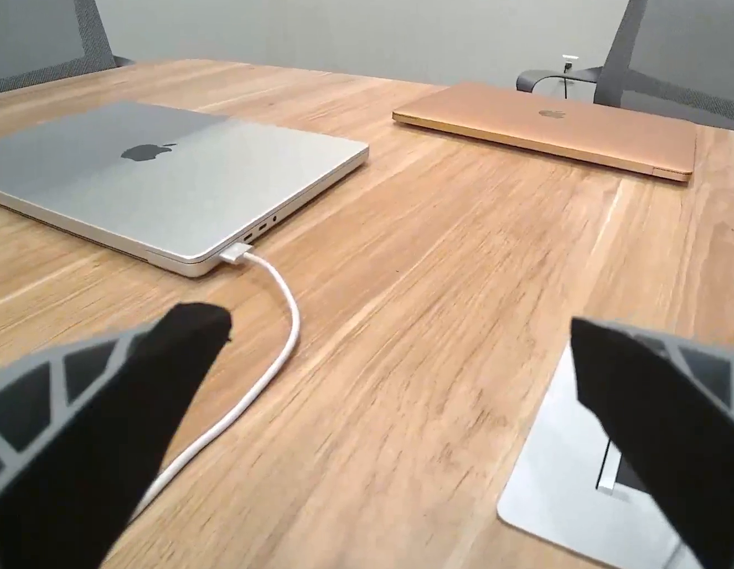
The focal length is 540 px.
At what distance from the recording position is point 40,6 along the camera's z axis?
3.291 feet

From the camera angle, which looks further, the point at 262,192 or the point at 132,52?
the point at 132,52

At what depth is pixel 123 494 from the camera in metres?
0.084

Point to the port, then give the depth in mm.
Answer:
(235,252), 316 mm

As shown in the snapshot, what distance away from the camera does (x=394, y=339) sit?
272mm

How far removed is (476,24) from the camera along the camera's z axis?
2.286 m

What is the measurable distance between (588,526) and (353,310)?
0.495 feet

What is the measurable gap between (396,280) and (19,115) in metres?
0.529

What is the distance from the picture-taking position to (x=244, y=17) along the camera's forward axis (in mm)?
2479

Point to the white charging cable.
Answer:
(294, 320)

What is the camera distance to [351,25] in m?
2.559

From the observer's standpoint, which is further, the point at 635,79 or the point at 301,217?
the point at 635,79

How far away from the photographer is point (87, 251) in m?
0.335

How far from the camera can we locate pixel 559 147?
47.8 cm

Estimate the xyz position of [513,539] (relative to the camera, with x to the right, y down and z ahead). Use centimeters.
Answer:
(4.9, 8.7, 18.7)

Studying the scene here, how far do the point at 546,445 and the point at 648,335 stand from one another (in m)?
0.140

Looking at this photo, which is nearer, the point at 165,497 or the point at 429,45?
the point at 165,497

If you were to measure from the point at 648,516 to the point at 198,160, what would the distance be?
14.81 inches

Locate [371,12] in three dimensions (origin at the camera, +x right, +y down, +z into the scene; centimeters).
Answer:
(1.0, -133.7, 248.4)
